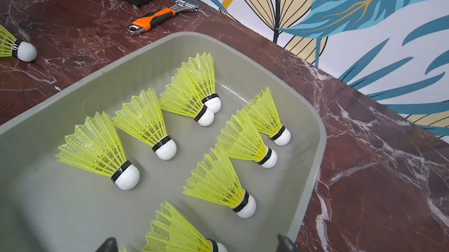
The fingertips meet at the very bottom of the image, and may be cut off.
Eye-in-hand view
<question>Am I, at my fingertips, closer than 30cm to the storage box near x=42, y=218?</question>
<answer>yes</answer>
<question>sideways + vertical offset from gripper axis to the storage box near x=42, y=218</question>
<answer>left by 15.1cm, down by 8.3cm</answer>
